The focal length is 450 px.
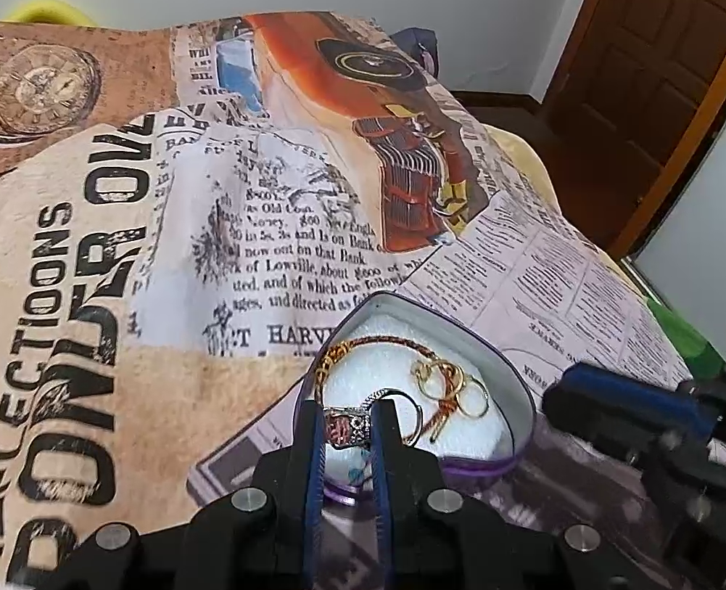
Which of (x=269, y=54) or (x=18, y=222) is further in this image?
(x=269, y=54)

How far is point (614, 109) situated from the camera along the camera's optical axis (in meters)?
1.61

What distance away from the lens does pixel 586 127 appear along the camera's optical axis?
5.796ft

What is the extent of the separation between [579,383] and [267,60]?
0.56 m

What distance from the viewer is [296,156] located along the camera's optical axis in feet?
0.97

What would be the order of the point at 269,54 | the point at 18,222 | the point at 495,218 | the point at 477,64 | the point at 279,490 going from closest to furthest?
the point at 279,490 < the point at 18,222 < the point at 495,218 < the point at 269,54 < the point at 477,64

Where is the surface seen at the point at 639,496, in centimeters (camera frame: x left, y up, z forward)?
(-14.1, -10.1, 17.8)

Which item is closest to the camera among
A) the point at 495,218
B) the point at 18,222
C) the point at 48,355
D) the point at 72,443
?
the point at 72,443

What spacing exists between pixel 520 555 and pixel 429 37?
1472 mm

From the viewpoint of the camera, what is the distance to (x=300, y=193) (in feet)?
0.90

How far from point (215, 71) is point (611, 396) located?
0.59 metres

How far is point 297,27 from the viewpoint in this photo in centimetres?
58.0

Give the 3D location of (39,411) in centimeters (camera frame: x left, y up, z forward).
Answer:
(12.3, -4.4, 13.3)

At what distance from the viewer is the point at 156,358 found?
0.18 m

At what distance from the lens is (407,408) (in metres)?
0.19

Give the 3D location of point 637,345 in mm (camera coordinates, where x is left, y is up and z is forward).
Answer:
(-190, -34, 264)

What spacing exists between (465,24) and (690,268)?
48.44 inches

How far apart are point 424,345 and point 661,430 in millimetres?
117

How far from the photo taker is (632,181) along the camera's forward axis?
163.1cm

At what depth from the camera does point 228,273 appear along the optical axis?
226mm

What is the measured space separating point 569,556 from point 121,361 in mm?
180

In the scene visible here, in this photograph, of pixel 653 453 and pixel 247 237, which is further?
pixel 247 237
